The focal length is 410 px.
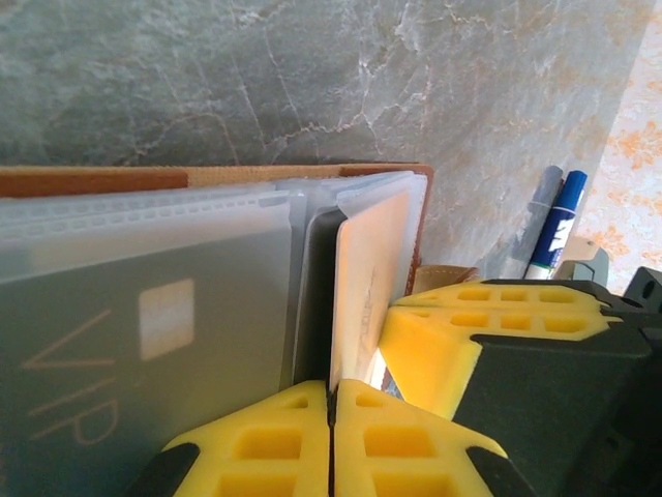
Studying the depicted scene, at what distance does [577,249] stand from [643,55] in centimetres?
25.5

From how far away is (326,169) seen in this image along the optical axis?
0.322 feet

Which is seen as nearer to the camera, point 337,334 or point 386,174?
point 337,334

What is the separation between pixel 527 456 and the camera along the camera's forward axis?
10.7 cm

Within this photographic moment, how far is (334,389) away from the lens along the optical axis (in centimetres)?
8.5

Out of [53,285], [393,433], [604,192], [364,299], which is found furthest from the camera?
[604,192]

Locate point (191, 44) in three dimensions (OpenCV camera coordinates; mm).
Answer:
(-22, -33, 65)

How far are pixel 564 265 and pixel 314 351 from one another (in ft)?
1.344

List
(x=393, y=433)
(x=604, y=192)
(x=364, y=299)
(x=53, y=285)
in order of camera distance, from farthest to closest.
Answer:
(x=604, y=192), (x=364, y=299), (x=393, y=433), (x=53, y=285)

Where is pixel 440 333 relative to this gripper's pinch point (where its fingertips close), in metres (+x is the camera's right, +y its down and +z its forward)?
(0.030, -0.011, 0.019)

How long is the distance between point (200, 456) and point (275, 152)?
5.8 centimetres

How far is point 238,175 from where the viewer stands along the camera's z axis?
7.6 cm

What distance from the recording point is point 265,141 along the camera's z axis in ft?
0.274

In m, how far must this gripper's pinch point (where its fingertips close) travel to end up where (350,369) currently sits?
0.011

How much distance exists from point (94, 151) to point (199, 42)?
2.5cm

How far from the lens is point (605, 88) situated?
14.35 inches

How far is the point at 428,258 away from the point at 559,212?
227mm

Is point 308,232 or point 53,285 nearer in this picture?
point 53,285

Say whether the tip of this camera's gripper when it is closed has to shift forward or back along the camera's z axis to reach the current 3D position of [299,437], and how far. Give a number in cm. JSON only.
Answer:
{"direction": "back", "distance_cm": 2.5}

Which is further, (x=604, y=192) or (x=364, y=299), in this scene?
(x=604, y=192)

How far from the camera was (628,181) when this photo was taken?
0.531 m

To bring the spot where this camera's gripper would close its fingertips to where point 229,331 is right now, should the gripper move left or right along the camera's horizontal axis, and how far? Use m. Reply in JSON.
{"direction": "left", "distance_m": 0.018}

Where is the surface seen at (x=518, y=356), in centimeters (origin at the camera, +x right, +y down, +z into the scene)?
(4.8, 2.7, 10.0)

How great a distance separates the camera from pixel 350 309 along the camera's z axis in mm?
94

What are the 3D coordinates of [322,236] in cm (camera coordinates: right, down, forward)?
(-0.1, -0.3, 8.6)

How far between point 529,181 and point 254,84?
232 mm

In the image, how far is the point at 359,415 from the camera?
7.3cm
